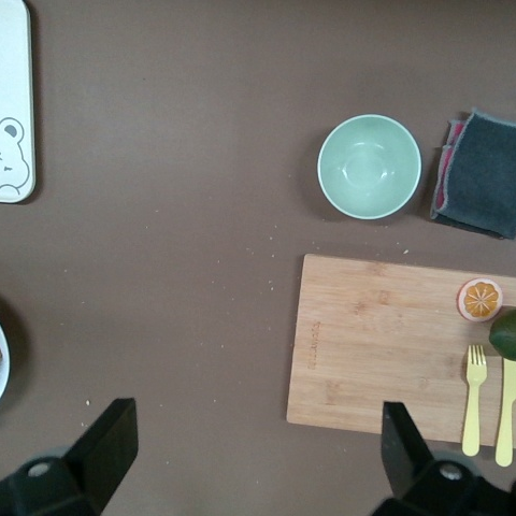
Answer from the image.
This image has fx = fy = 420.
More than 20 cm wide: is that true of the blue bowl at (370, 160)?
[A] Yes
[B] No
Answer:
[B]
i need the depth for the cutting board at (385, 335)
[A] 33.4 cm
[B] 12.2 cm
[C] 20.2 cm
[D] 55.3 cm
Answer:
[D]
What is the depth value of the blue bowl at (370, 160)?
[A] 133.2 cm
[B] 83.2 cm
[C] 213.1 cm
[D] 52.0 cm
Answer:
[D]
